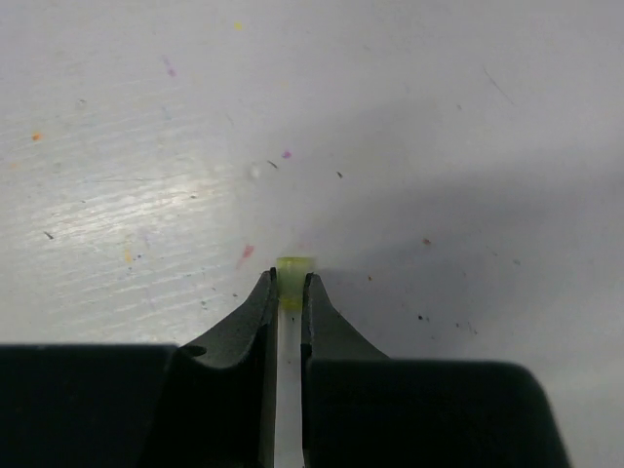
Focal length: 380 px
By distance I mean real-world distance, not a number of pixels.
- Measure the straight-line distance from the point at (x=425, y=331) to the point at (x=460, y=282).
- 2.5 centimetres or so.
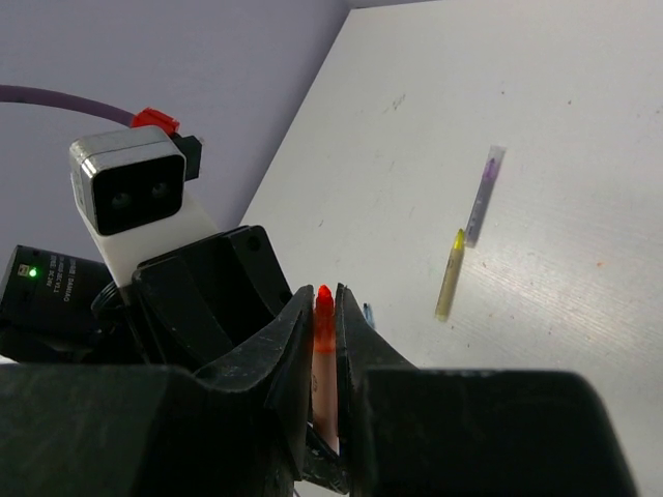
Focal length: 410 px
- Measure the straight-line distance from the point at (x=114, y=40) to the point at (x=123, y=71).
- 4.3 centimetres or so.
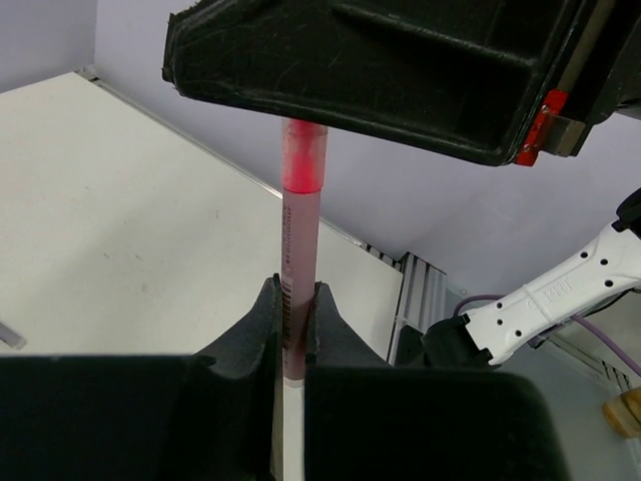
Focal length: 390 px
- Measure the straight-line distance from the point at (x=391, y=261) to the point at (x=481, y=147).
- 68.9 centimetres or so.
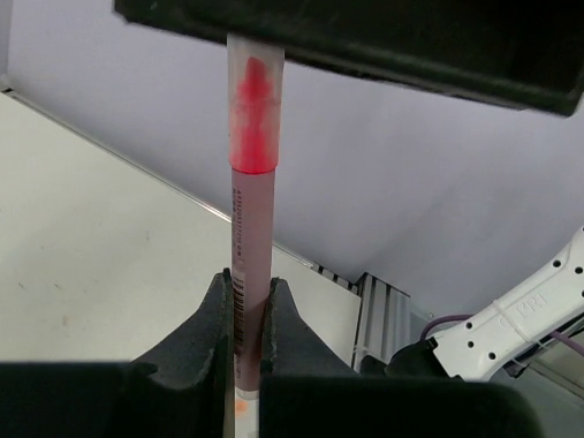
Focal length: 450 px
- Measure the straight-line distance from the point at (x=205, y=119) to the point at (x=332, y=4).
- 67.1 centimetres or so.
